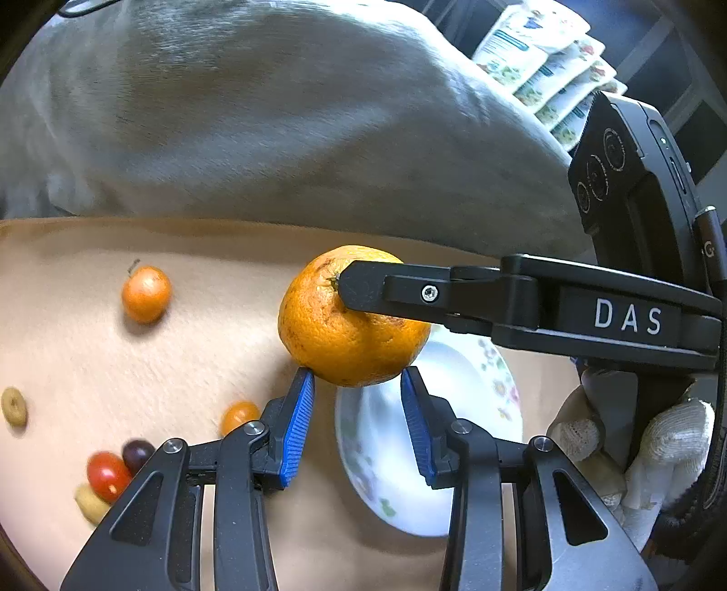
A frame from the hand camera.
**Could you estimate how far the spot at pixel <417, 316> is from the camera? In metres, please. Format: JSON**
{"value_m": 0.086}

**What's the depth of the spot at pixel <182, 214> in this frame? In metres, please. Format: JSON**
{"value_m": 0.173}

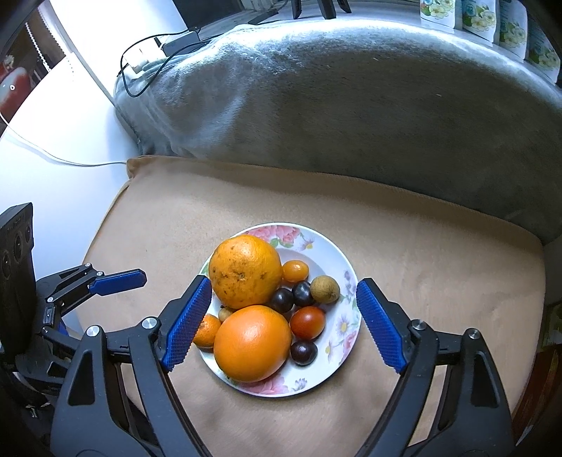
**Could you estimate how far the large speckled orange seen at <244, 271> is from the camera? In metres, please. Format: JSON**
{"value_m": 0.189}

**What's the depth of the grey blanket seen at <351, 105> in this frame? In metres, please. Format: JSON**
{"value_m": 0.171}

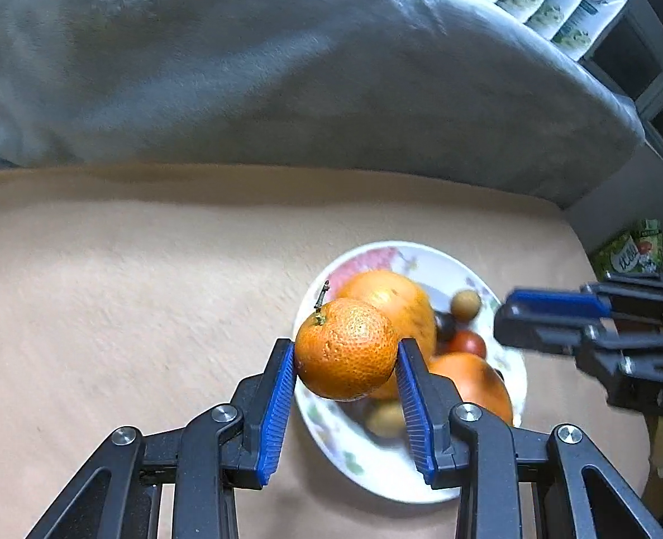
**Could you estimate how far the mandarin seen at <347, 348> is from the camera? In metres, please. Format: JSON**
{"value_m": 0.103}

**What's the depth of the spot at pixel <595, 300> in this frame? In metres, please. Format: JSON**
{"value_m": 0.137}

